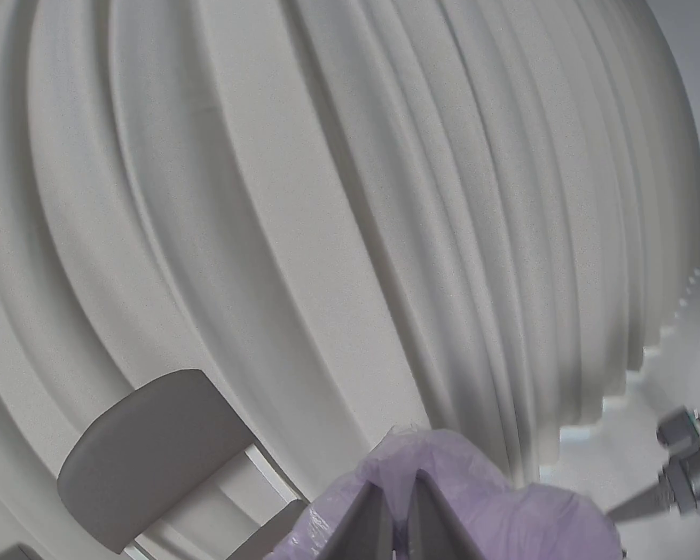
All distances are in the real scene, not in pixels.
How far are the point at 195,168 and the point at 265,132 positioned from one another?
10.7 centimetres

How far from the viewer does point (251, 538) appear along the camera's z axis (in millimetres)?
422

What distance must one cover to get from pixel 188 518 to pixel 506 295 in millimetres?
808

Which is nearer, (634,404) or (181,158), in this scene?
(181,158)

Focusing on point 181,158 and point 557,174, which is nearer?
point 181,158

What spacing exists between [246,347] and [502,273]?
0.449 meters

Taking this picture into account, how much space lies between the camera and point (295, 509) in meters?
0.472

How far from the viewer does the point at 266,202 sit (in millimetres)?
409

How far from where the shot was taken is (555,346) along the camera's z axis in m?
0.565

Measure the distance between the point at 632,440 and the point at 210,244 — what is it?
129.7cm

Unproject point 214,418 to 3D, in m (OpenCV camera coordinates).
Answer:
(-0.261, 0.245, 0.455)

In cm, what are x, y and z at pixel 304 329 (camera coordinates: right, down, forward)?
(-7.4, 7.8, 43.9)

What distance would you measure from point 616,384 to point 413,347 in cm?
92.6

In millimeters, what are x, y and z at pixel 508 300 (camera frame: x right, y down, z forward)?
(301, 31, 474)

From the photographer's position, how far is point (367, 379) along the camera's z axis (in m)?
0.435

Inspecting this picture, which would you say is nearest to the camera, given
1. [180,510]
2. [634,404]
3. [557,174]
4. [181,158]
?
[181,158]

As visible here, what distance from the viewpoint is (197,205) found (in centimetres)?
34.6

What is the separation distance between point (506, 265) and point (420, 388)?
0.903 ft

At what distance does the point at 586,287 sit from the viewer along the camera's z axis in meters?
0.590

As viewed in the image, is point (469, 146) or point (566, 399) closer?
point (469, 146)

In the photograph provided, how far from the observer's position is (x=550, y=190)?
558 millimetres

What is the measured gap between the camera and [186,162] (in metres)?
0.342

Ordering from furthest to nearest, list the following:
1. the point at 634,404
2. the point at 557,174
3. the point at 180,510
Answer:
the point at 634,404 → the point at 557,174 → the point at 180,510
